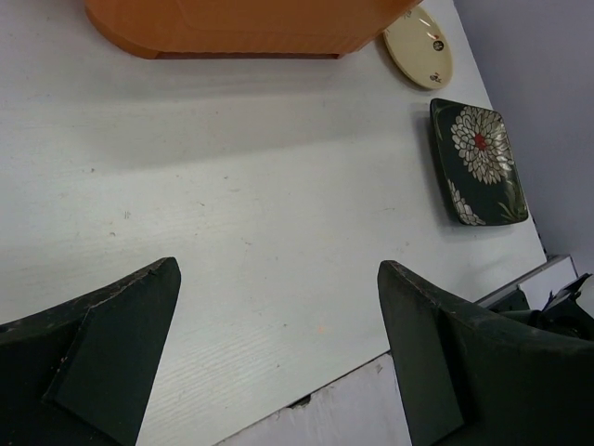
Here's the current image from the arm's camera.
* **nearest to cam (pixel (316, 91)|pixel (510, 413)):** pixel (510, 413)
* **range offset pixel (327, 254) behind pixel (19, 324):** 12.4 inches
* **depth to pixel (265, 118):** 15.6 inches
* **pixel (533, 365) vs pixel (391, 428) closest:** pixel (533, 365)
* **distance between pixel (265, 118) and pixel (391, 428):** 14.2 inches
